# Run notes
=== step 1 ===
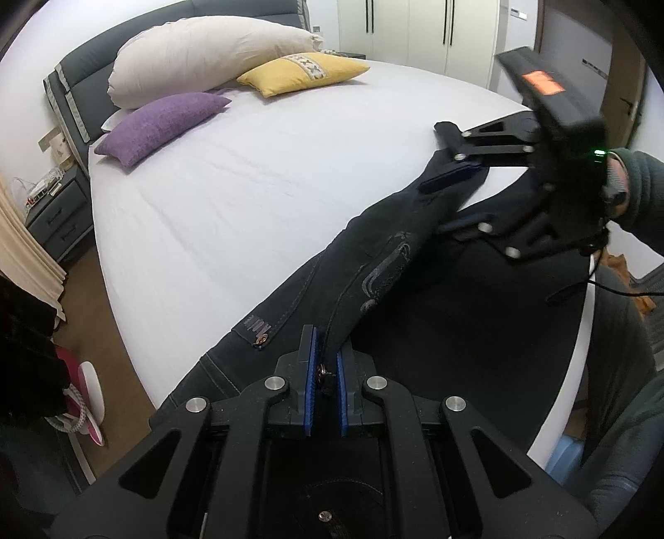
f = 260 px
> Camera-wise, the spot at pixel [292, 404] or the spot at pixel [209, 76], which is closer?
The spot at pixel [292, 404].
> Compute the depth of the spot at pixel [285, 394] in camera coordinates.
~78mm.
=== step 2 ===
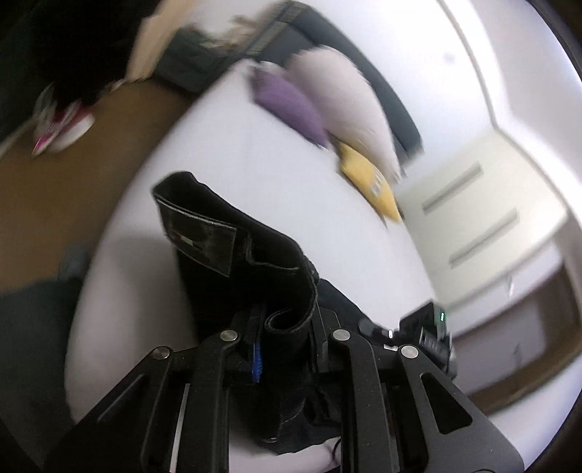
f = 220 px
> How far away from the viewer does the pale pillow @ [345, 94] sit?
~1159mm.
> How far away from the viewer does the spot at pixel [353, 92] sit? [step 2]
~1168mm.
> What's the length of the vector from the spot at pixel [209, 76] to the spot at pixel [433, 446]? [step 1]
~1231mm.
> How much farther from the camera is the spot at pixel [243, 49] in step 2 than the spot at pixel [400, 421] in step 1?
1341mm.
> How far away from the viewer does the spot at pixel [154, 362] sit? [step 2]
~60mm.
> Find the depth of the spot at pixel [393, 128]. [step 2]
~1661mm.
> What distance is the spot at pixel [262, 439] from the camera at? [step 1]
~58mm.
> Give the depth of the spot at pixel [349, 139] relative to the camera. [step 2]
~1235mm.
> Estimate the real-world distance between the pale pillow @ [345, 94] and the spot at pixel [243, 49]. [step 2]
~1085mm.
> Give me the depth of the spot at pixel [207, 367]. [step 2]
~62mm.
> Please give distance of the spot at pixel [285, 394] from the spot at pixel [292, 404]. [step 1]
~4mm.
